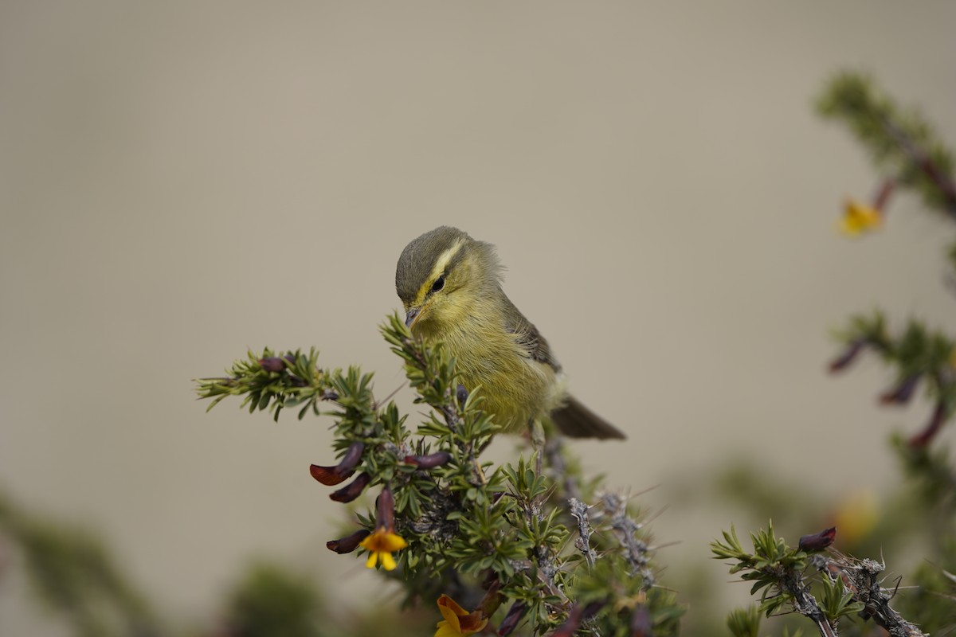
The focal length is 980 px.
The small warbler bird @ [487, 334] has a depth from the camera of 25.7 cm.
